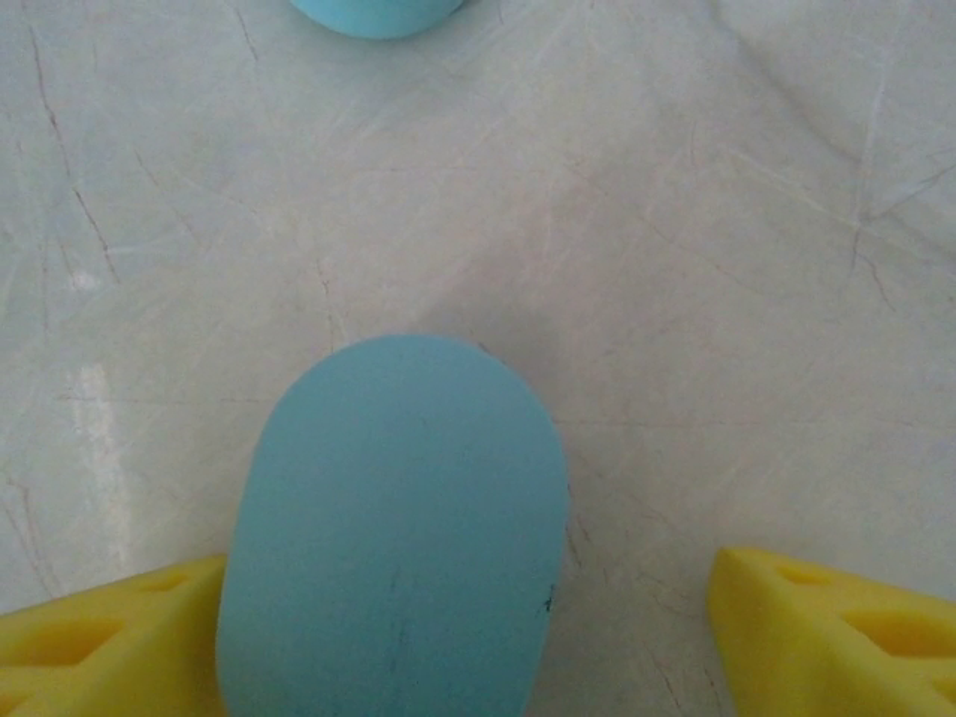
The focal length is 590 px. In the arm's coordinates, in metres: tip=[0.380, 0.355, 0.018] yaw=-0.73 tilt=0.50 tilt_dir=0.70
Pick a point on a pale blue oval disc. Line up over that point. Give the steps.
Pale blue oval disc: at (393, 568)
Spot straight below the gripper: (480, 581)
Gap right in the image ~ -0.011 m
Gap up in the image ~ 0.010 m
Image right, in the arm's axes = (cos(yaw), sin(yaw)) = (cos(-0.73), sin(-0.73)) = (0.745, -0.667)
Image up, in the arm's axes = (-sin(yaw), cos(yaw)) = (0.667, 0.745)
Move = gap right * image right + gap up * image up = -0.011 * (0.745, -0.667) + 0.010 * (0.667, 0.745) = (-0.002, 0.015) m
New position = tip + move = (0.380, 0.355) + (-0.002, 0.015) = (0.378, 0.370) m
Distance to move = sqrt((-0.002)**2 + 0.015**2) = 0.015 m
Lined up before moving (within 0.02 m)? 0.015 < 0.02, so yes
